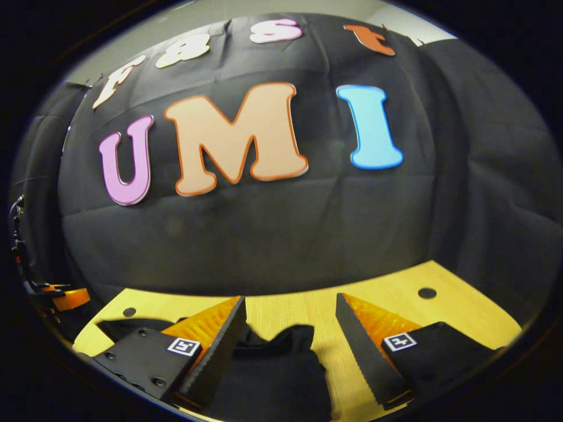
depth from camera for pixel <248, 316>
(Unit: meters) Close to 0.398 meters.
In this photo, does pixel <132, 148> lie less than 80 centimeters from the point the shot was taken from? yes
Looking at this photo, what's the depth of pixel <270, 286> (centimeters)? It's about 50.0 centimeters away.
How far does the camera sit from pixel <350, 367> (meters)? It's roughly 0.204 meters from the lens.
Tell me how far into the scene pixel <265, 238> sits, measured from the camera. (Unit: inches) It's 18.9 inches away.
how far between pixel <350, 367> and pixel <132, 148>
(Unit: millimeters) Somewhere around 808 millimeters.
